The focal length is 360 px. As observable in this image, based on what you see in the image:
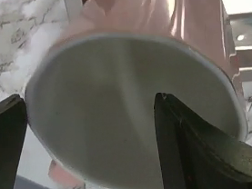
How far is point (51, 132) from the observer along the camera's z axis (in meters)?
0.147

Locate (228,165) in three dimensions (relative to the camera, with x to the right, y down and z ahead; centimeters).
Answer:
(2.2, 1.5, 7.9)

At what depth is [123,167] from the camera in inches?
6.24

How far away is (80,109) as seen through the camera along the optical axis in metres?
0.160

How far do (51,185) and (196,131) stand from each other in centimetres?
26.5

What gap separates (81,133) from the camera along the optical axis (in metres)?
0.158

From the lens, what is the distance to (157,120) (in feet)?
0.481

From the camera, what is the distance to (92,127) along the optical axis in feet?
0.532

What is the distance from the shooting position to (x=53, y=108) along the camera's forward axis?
5.83 inches

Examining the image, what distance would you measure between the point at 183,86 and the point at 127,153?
0.042 metres

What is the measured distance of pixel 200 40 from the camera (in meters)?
0.119

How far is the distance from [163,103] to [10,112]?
55 millimetres

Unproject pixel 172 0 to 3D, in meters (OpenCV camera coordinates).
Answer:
(0.018, -0.038, 0.141)

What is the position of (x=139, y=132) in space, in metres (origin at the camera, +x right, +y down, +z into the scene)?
(0.006, 0.017, 0.168)

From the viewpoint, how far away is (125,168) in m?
0.158

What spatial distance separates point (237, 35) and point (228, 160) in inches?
6.47

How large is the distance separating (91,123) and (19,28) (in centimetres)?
11.9
